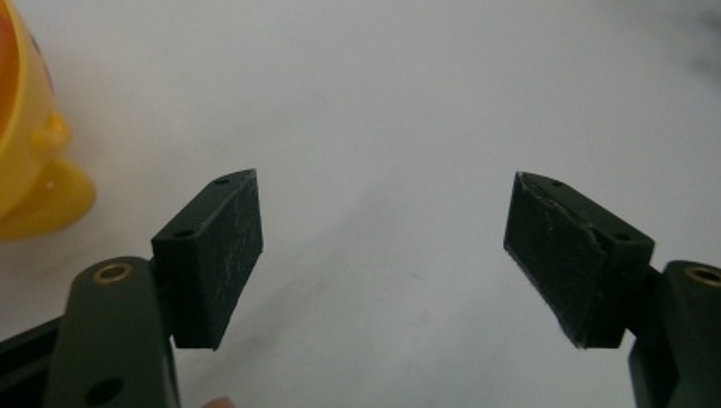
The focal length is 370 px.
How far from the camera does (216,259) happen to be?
0.081m

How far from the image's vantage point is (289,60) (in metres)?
0.208

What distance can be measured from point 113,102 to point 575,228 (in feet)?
0.633

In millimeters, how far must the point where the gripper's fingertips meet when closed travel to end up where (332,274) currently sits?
58

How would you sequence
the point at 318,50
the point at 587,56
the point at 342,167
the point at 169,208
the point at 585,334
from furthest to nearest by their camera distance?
the point at 587,56
the point at 318,50
the point at 342,167
the point at 169,208
the point at 585,334

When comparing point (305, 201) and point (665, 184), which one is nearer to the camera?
point (305, 201)

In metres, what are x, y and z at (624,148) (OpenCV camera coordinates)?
(0.167, -0.035, 0.231)

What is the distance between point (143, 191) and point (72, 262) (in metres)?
0.036

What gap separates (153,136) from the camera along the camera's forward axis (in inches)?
6.54

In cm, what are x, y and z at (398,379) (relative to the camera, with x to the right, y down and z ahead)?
(1.4, 6.5, 13.7)

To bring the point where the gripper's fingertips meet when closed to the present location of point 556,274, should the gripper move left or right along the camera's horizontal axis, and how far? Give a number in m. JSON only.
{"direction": "right", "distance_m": 0.041}

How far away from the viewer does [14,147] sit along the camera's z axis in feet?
0.318

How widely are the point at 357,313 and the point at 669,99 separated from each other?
28.5 centimetres

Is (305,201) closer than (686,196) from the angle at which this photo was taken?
Yes

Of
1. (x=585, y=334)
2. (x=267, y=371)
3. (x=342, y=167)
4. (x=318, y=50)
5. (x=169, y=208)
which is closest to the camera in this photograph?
(x=585, y=334)

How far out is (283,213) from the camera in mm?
161

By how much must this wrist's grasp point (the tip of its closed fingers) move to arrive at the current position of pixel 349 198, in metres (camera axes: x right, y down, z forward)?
(-0.010, 0.002, 0.064)

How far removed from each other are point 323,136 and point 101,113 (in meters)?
0.102

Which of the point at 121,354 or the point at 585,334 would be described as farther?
the point at 585,334

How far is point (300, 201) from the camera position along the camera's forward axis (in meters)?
0.165

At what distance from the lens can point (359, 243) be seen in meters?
0.161

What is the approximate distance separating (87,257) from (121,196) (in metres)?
0.027

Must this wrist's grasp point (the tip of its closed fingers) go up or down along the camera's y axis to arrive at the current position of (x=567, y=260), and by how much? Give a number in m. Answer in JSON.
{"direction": "down", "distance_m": 0.017}

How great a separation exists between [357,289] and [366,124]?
89 mm

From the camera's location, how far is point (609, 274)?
0.072 metres

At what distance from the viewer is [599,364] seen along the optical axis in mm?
156

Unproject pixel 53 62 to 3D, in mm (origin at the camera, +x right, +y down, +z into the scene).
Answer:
(-146, -68, 175)
